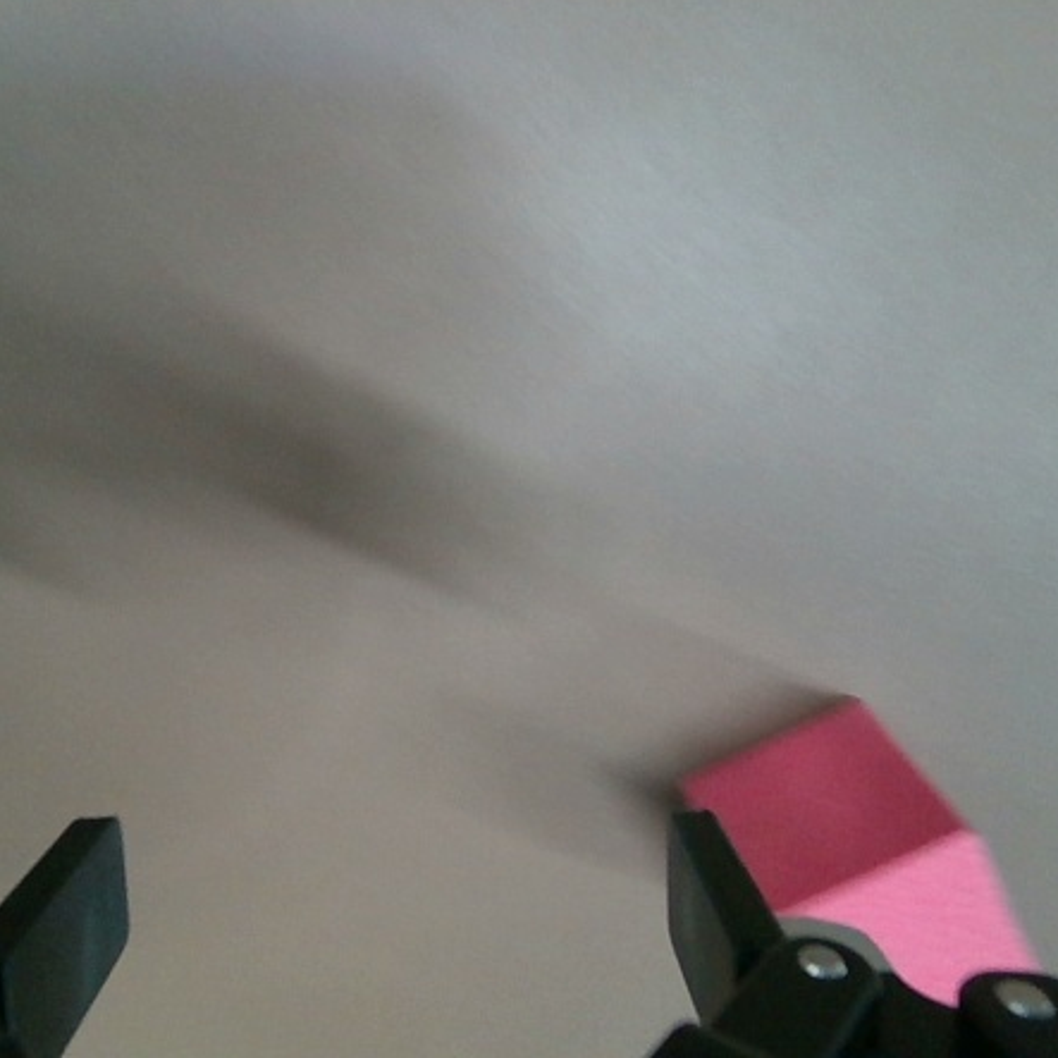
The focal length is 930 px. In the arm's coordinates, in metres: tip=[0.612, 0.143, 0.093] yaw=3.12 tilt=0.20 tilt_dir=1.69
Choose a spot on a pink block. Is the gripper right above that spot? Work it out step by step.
Pink block: at (839, 825)
Spot straight below the gripper: (406, 597)
Gap right in the picture ≈ 0.114 m
Gap up in the picture ≈ -0.055 m
Picture right, in the arm's axes = (cos(yaw), sin(yaw)) = (cos(3.12), sin(3.12)) = (-1.000, 0.022)
Picture up, in the arm's axes = (-sin(yaw), cos(yaw)) = (-0.022, -1.000)
Move = gap right × picture right + gap up × picture up = 0.114 × (-1.000, 0.022) + (-0.055) × (-0.022, -1.000) = (-0.113, 0.058) m
New position = tip + move = (0.612, 0.143) + (-0.113, 0.058) = (0.499, 0.201) m
Distance to move = √((-0.113)² + 0.058²) = 0.127 m
Lined up (within 0.02 m)? 0.127 ≥ 0.02, so no
